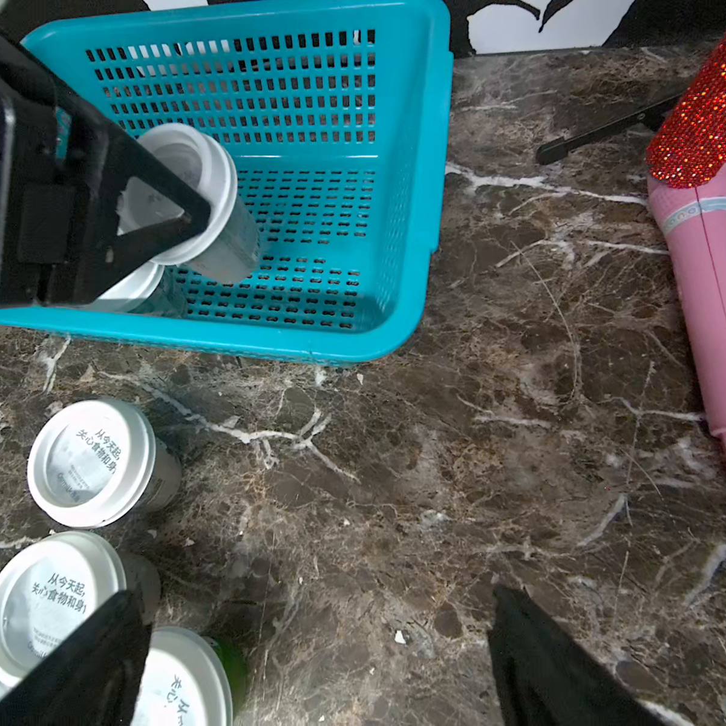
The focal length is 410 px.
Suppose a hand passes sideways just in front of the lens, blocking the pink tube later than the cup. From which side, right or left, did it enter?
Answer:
Left.
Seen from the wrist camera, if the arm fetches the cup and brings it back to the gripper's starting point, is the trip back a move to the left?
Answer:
No.
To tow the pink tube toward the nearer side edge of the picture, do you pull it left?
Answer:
No.
